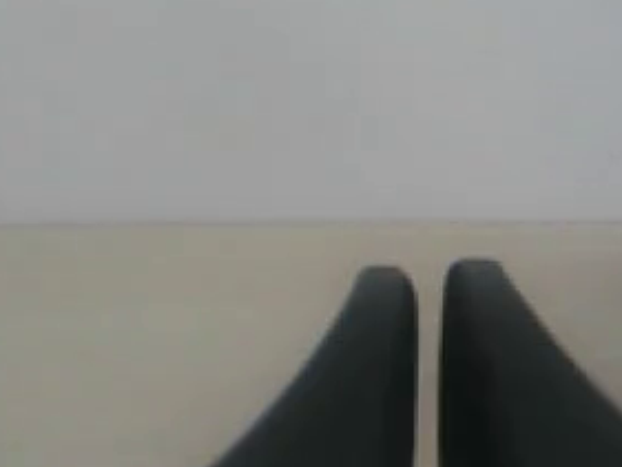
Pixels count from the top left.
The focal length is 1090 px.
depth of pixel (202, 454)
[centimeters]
52.1 centimeters.
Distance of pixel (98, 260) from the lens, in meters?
0.725 meters.
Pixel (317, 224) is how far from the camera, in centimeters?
74.8 centimeters.
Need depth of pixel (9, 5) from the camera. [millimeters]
709 millimeters.
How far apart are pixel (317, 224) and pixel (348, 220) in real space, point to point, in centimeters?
2.2 centimeters.
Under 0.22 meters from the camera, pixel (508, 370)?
Yes.
